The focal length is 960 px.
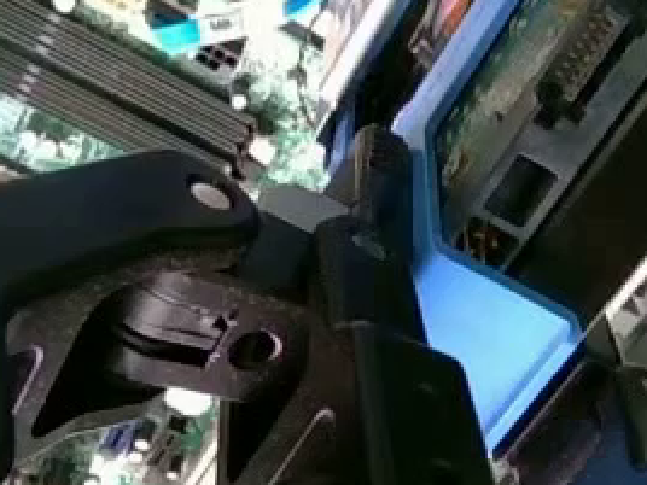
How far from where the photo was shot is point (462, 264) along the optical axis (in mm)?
127

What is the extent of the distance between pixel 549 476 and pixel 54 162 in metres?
0.280

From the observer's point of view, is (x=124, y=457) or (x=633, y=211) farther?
(x=124, y=457)

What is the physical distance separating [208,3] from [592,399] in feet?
0.795

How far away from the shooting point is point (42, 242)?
0.301ft

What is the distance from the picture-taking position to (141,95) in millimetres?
346

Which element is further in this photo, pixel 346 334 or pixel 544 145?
pixel 544 145

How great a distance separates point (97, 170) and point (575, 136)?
0.064m

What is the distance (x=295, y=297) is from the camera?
0.112 m

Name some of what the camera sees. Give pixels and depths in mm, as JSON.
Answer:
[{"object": "disk", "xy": [469, 326], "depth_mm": 131}]

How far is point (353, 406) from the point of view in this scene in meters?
0.088

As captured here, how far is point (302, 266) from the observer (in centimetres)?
11.7

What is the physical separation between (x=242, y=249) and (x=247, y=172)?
0.244 meters

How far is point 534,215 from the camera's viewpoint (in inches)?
5.34

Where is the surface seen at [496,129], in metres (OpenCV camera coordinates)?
(0.025, -0.017, 0.140)

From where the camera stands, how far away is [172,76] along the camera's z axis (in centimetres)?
34.1

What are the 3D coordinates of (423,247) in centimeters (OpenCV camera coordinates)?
(1.4, 0.1, 13.2)

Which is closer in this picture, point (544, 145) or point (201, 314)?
point (201, 314)
